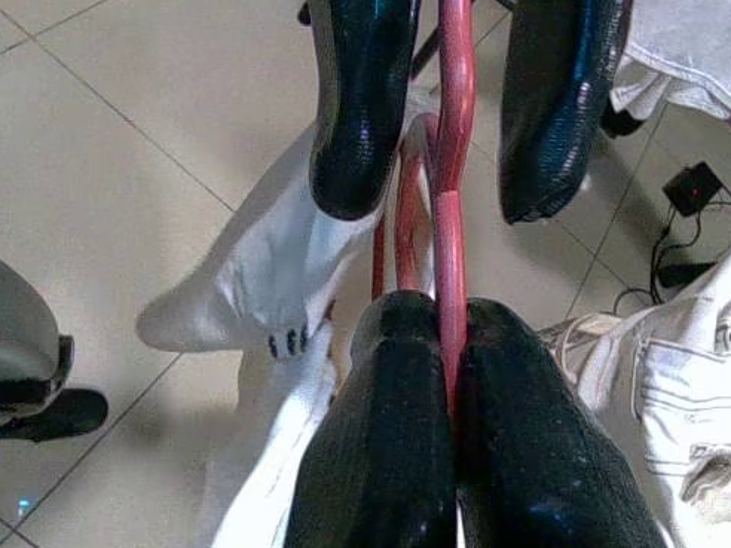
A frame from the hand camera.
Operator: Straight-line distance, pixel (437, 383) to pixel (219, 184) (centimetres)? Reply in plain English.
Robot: Pixel (437, 383) and pixel (219, 184) are 105.2 cm apart.
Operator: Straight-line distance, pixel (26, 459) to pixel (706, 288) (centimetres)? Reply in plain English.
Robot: Pixel (26, 459) and pixel (706, 288) are 81.6 cm apart.
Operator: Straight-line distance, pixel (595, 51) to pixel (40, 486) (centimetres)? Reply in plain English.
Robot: Pixel (595, 51) and pixel (40, 486) are 88.2 cm apart.
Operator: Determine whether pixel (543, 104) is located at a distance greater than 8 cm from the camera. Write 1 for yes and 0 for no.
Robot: 1
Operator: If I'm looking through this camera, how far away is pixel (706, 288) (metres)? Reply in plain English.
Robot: Measured from the camera, pixel (706, 288) is 0.436 m away.
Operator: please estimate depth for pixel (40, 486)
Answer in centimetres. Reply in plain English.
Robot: Seen from the camera, pixel (40, 486) lies at a depth of 78.9 cm.
